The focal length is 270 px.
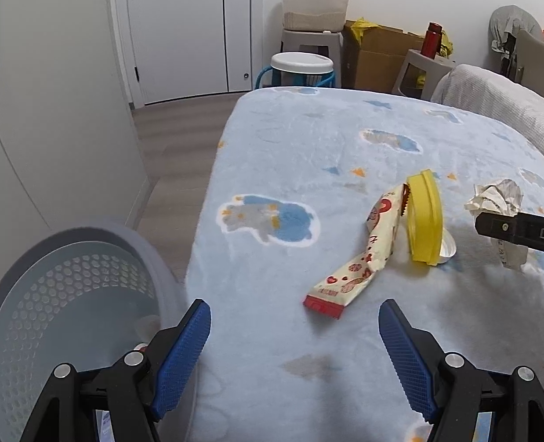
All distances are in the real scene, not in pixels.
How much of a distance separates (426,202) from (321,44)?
1.328 metres

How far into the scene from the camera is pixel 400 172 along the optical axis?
290 mm

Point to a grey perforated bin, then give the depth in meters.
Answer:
(73, 327), 0.263 meters

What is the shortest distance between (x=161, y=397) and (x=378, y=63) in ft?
5.119

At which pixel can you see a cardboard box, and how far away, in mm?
[381, 57], 1160 mm

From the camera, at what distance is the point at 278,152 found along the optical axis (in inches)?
12.39

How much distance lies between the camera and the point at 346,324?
168 mm

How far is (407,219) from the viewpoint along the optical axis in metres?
0.225

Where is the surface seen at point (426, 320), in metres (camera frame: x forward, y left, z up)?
(0.165, -0.112, -0.072)

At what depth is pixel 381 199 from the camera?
19.9 cm

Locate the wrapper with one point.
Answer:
(364, 256)

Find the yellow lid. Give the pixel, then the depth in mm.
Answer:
[422,217], 164 mm

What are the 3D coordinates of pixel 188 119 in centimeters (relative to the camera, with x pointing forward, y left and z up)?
(144.8, 49.0, 59.4)

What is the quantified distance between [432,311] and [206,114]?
1564 mm

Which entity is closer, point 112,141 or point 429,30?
point 112,141

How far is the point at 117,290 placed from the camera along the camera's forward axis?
0.892 ft

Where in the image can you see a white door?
(187,15)

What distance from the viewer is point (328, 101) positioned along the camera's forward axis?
0.435 m

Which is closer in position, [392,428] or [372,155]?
[392,428]

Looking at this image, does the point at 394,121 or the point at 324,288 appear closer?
the point at 324,288

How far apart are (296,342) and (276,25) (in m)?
1.728

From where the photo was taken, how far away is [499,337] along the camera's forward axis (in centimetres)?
14.4

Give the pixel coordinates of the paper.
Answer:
(497, 199)
